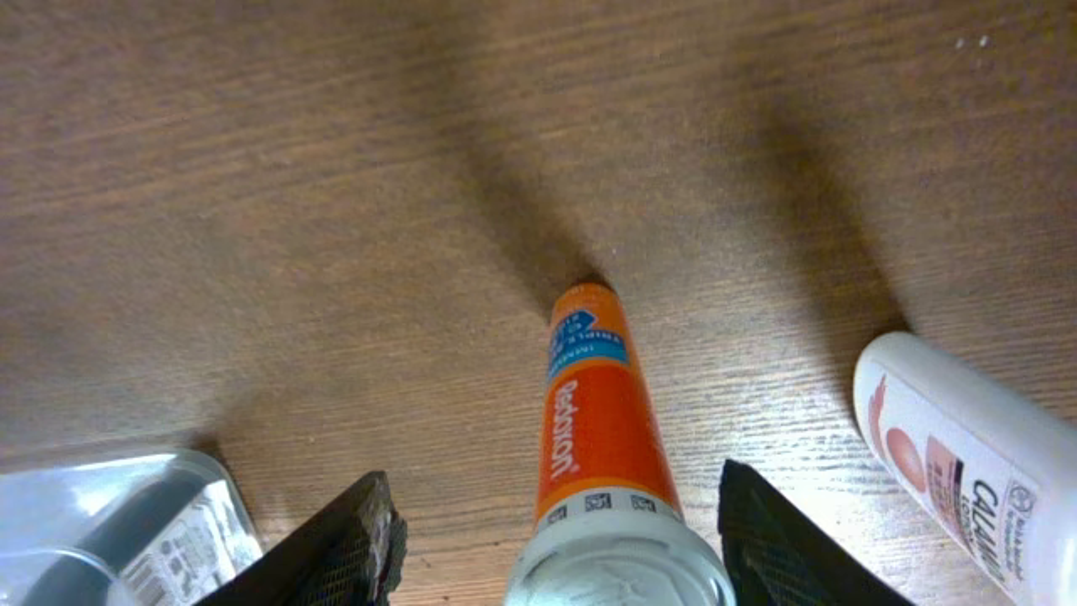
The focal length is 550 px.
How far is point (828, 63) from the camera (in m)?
0.177
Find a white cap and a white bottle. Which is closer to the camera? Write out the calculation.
White cap: pixel (626, 558), depth ≈ 7.5 cm
White bottle: pixel (978, 451), depth ≈ 14.3 cm
Comparison: 7.5 < 14.3
Answer: white cap
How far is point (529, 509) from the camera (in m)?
0.237
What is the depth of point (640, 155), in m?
0.189
